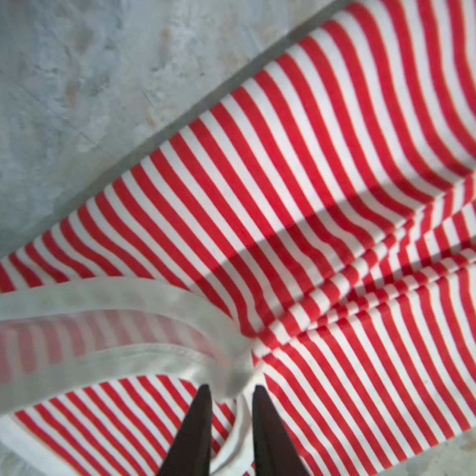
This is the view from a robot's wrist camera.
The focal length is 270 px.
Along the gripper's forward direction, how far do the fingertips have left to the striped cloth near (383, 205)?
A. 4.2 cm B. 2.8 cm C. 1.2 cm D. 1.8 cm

A

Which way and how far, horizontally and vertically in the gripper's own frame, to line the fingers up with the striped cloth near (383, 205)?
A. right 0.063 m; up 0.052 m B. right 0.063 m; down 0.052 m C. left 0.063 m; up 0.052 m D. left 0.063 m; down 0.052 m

A

